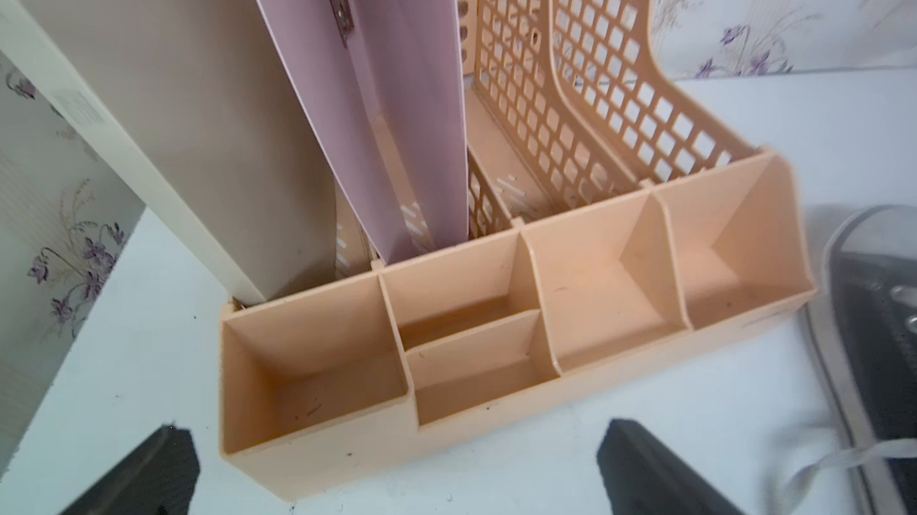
measured fingertip distance to the black sneaker at column 912, row 324: 33 centimetres
required lateral move for the beige file organiser at column 632, row 257: right
the beige file organiser at column 632, row 257 approach-axis distance ahead of gripper: 16 centimetres
